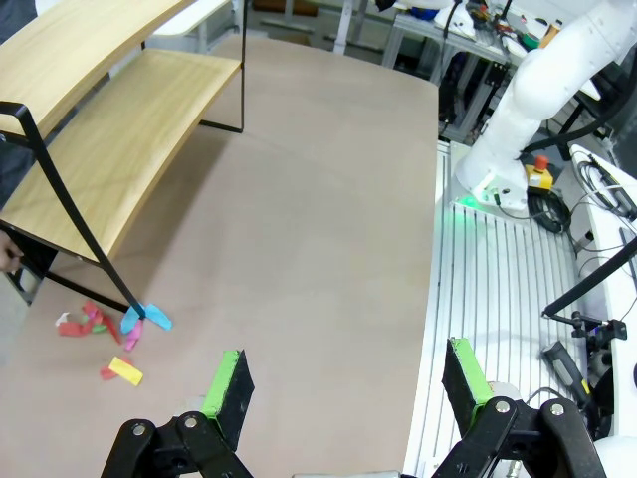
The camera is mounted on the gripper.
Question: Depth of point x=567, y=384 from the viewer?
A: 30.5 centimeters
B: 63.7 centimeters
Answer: B

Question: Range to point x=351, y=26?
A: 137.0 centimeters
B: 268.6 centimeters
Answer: B

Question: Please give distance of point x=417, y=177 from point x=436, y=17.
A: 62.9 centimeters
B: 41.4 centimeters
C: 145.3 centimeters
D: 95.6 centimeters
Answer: C

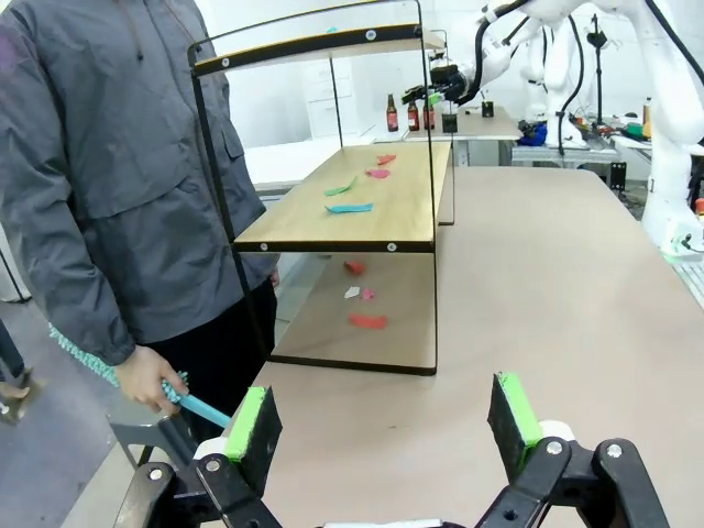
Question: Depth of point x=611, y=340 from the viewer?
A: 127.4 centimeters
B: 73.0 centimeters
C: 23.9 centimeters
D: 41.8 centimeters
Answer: D

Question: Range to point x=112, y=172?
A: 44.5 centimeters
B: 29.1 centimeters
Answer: A

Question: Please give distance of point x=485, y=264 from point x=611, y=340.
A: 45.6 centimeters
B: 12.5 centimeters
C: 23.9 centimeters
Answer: C

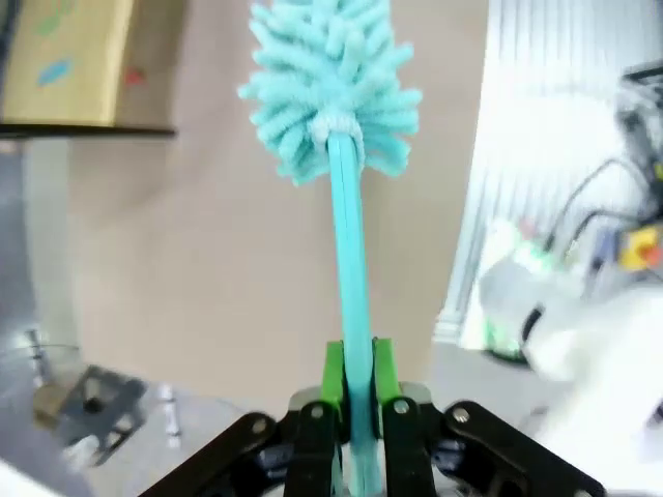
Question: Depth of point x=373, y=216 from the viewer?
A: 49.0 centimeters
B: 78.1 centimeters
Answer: A

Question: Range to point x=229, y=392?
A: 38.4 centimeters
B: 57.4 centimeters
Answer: B

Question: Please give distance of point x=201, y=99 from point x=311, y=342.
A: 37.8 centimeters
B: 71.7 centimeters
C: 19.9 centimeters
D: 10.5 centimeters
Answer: A

